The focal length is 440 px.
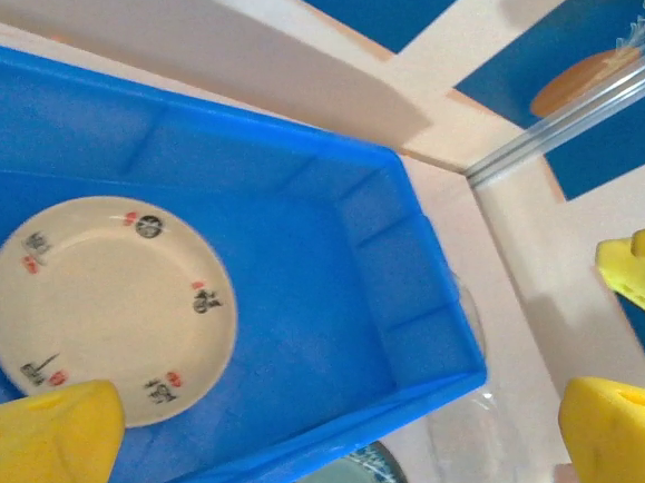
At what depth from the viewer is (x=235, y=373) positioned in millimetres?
327

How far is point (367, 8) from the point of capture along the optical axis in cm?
42.5

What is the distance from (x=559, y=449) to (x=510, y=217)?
39.2cm

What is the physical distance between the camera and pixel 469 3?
17.85 inches

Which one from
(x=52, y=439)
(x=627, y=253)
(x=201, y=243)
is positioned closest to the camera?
(x=52, y=439)

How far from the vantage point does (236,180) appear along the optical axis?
386 millimetres

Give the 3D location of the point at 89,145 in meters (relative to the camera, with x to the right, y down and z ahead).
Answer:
(-0.150, -0.062, 0.284)

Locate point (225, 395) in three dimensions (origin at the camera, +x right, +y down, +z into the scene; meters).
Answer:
(-0.069, 0.110, 0.314)

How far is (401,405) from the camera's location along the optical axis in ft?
0.993

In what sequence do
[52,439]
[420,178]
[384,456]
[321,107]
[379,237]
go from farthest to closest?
[420,178] → [321,107] → [379,237] → [384,456] → [52,439]

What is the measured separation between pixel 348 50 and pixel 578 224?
1.661ft

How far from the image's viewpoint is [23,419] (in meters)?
0.075

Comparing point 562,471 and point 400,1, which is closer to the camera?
point 400,1

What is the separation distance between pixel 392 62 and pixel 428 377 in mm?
352

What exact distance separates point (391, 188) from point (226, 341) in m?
0.229

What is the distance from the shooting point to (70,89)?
9.54 inches

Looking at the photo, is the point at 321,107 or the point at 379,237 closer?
the point at 379,237

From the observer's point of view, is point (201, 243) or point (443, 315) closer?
point (201, 243)

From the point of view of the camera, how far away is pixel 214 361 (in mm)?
302

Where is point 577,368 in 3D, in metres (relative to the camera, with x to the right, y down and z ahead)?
(0.418, 0.209, 0.703)

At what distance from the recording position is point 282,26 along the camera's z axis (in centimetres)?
41.8

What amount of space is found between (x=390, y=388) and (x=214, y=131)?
287 millimetres

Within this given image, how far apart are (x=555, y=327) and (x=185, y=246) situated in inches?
25.98
